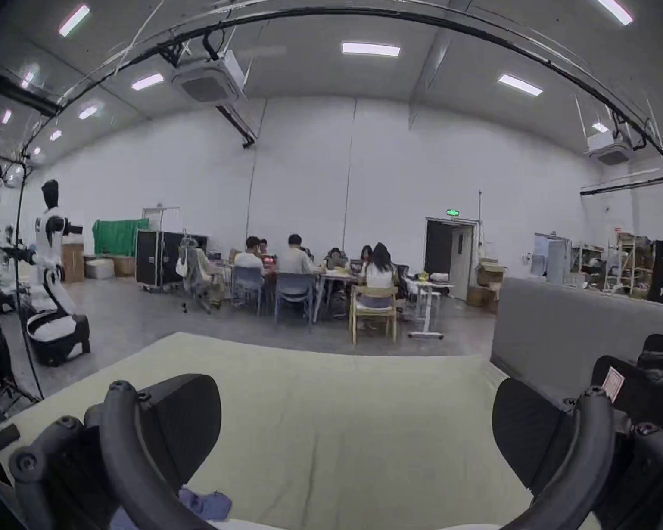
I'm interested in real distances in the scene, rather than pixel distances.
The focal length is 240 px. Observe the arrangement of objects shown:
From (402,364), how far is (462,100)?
7.110m

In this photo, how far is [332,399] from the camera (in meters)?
0.895

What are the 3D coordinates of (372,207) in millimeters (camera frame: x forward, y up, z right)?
(5989, 1458, 1016)

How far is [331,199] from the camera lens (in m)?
6.055

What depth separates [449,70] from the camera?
4058 mm

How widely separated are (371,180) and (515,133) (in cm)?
519.2

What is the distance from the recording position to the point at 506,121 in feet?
17.481

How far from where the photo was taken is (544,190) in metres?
5.542

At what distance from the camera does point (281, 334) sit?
307.6 cm

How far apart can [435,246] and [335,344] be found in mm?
5100

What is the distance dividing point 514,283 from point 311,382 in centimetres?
115.9

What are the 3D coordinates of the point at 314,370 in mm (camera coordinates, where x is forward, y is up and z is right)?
(1149, -526, -94)

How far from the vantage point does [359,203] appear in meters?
6.009

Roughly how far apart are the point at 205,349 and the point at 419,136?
680.5 cm

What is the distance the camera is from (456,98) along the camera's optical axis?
5042 millimetres

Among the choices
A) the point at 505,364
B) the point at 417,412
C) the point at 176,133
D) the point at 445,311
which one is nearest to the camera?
the point at 417,412

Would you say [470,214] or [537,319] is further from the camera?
[470,214]

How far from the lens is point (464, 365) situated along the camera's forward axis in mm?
1166

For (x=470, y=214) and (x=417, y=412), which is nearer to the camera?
(x=417, y=412)

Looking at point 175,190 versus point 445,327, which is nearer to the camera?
point 445,327

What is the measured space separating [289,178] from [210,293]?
3.633m

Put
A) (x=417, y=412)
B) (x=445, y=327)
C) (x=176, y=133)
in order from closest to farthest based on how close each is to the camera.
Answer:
(x=417, y=412) < (x=445, y=327) < (x=176, y=133)

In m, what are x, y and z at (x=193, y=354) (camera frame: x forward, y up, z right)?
(1.160, -0.485, -0.766)
